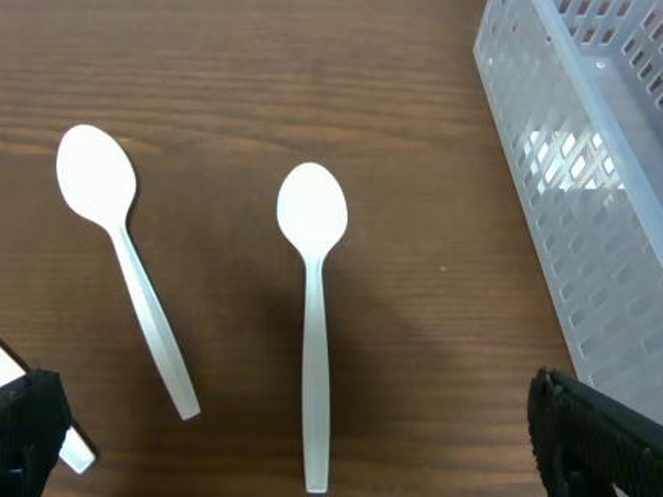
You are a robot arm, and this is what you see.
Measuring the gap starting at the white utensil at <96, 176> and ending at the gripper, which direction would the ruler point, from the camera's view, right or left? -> Right
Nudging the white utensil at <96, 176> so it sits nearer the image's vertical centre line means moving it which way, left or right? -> Right
